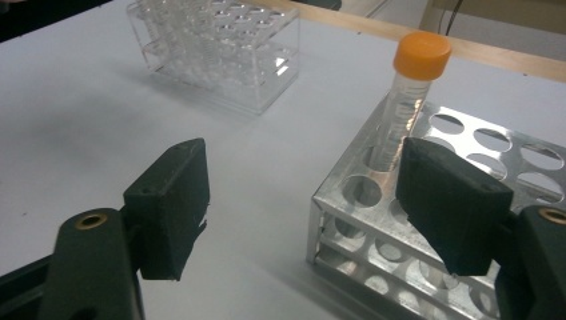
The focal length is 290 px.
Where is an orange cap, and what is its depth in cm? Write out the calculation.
Pixel: (423, 50)
Opposite edges: (397, 47), (445, 63)
Size in the image = √((445 − 397)² + (63 − 47)²) = 51 px
True size ≈ 2.0 cm
Distance = focal length × true size / size in the image = 290 × 2.0 / 51 = 11.4 cm
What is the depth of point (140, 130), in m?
0.274
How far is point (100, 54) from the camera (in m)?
0.371
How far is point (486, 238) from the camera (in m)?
0.072
